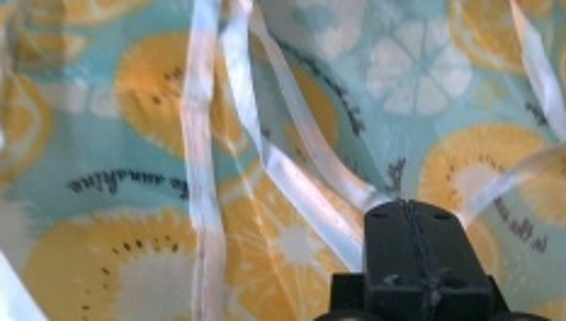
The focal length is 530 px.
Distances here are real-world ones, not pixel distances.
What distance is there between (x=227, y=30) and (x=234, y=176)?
0.053 meters

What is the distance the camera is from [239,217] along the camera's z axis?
6.87 inches

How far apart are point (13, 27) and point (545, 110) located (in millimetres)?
182

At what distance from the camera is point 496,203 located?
15.0cm

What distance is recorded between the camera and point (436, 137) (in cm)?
18.7

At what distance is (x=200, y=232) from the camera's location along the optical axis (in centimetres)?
17.1

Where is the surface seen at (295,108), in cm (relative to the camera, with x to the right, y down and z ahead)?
(0.5, -1.8, 18.6)

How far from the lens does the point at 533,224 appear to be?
0.146 meters

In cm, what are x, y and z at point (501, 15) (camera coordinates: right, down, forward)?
(8.3, -5.5, 19.6)

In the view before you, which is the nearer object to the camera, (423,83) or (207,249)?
(207,249)

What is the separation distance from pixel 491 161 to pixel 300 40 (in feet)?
0.306

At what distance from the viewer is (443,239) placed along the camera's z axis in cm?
8.9

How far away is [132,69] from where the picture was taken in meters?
0.193

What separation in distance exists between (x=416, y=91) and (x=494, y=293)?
13.0cm

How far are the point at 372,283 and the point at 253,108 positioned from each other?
0.113 m

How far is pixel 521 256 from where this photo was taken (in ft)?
0.468

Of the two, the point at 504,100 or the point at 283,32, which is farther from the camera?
the point at 283,32

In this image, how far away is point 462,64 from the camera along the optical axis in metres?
0.193

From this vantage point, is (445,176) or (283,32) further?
(283,32)

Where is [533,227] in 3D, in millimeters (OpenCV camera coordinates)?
(73, 19, 145)
